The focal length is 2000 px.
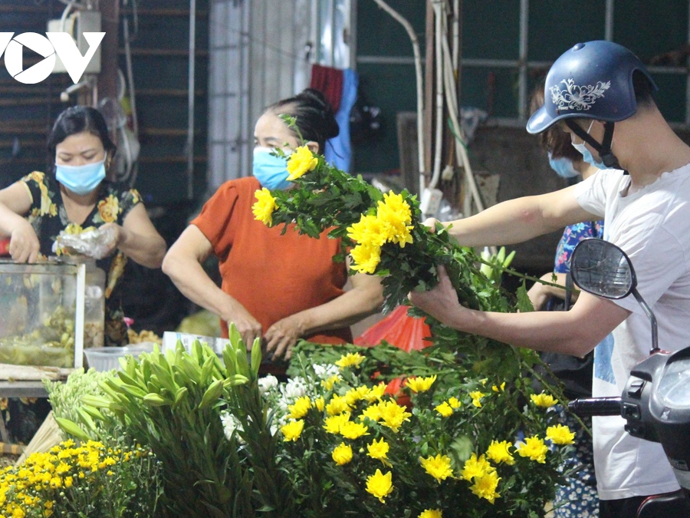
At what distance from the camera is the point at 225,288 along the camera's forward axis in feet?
21.0

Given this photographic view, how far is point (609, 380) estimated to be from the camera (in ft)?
13.4

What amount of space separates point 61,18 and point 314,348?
7.32ft

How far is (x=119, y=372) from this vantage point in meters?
4.31

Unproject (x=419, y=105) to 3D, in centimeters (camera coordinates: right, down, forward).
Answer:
(28, -58, 757)

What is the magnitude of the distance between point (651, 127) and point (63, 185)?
3.50 m

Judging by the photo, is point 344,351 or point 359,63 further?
point 359,63

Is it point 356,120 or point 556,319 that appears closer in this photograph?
point 556,319

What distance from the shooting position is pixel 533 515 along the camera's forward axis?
4083mm

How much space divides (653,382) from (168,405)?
1749 millimetres

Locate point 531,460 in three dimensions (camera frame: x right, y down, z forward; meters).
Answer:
(0.38, 0.41, 4.11)

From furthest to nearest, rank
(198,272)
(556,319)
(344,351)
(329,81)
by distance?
(329,81) → (198,272) → (344,351) → (556,319)

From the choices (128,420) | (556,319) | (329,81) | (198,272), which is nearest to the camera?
(556,319)

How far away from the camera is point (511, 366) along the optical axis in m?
4.05

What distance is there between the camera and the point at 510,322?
3.67 meters

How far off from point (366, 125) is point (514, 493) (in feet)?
22.3

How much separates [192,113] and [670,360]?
5.42 metres

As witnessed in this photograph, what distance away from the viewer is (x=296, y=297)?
617 centimetres

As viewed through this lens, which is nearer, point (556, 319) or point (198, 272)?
point (556, 319)

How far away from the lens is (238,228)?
6.28 meters

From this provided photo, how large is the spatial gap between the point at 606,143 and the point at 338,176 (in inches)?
21.2

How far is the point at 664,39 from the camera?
11.6m

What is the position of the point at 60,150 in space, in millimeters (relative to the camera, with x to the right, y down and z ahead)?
(-985, -374, 6933)
